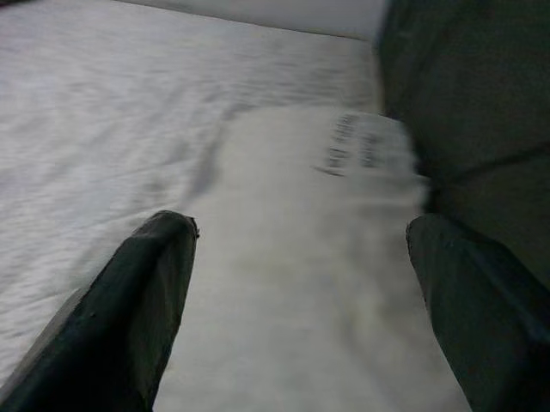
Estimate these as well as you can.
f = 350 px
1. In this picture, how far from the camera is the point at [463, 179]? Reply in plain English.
Depth: 14.7 inches.
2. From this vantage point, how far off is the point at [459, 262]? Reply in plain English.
About 3.0 inches.
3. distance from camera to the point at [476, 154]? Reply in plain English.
Looks like 14.1 inches.
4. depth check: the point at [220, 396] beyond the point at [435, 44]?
no
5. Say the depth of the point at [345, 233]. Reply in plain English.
It's roughly 12.8 inches from the lens.
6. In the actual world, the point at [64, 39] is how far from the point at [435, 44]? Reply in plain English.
Best guess: 39.0 inches.
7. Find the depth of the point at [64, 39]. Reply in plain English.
Around 39.4 inches.
